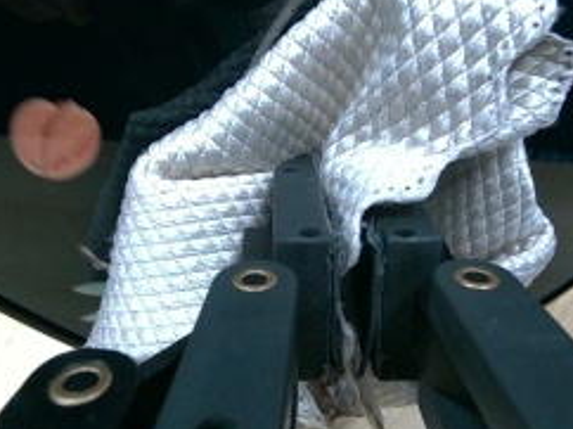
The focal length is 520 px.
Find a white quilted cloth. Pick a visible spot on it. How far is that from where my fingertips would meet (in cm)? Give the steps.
Where the fingertips would meet: at (321, 193), depth: about 10.8 cm
White quilted cloth: at (389, 110), depth: about 9.4 cm
Forward = object depth - fingertip depth = 9.4 - 10.8 = -1.4 cm
Right of the fingertips: about 1.2 cm
Down from the fingertips: about -1.5 cm
Total distance = sqrt(forward^2 + right^2 + down^2) = sqrt((-1.4)^2 + 1.2^2 + (-1.5)^2) = 2.4 cm
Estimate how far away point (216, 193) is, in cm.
10.3
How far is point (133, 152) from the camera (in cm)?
10.5
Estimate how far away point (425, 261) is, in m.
0.081
